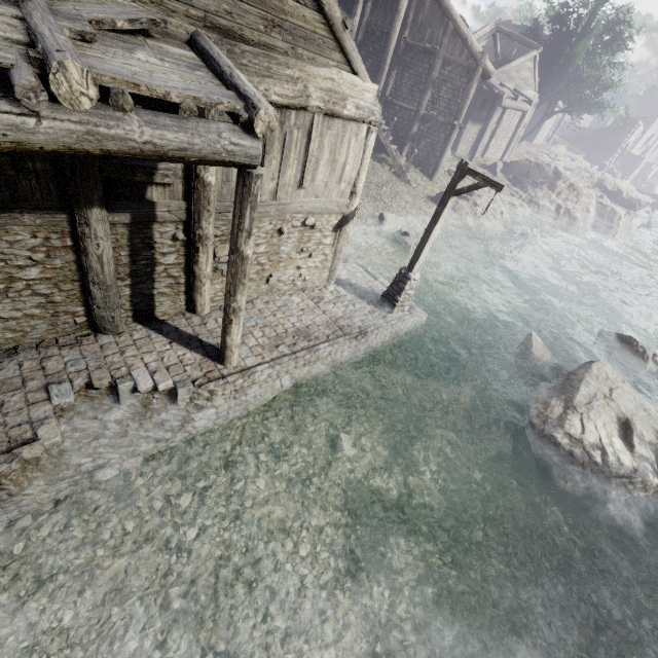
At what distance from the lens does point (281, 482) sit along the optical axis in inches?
291

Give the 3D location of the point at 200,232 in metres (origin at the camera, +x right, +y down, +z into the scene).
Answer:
(-2.87, -2.16, 7.38)

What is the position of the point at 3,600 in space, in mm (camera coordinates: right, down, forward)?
(-5003, 4181, 5059)

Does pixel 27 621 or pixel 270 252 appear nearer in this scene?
pixel 27 621

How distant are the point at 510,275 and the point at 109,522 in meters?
20.3

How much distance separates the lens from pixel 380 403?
9.80 m

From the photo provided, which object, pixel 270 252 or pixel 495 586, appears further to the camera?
pixel 270 252

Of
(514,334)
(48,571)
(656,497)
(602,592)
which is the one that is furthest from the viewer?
(514,334)

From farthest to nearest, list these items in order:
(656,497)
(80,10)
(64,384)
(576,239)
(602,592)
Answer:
1. (576,239)
2. (656,497)
3. (602,592)
4. (64,384)
5. (80,10)

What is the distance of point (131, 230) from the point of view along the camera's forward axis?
6703mm

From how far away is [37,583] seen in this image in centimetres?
529

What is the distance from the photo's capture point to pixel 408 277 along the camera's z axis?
11.1m

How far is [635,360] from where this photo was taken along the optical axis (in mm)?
13578

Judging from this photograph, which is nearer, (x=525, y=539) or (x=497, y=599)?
(x=497, y=599)

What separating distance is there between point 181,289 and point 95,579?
593 centimetres

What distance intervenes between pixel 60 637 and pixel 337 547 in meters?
4.60

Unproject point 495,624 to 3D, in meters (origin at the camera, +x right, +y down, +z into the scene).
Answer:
(3.26, 5.80, 6.46)

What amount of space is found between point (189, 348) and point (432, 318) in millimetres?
9564

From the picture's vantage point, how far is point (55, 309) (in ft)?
22.2

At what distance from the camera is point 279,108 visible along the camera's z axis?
277 inches

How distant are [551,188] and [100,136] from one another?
3304 centimetres

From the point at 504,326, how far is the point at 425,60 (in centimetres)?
1667

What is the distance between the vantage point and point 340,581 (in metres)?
6.24
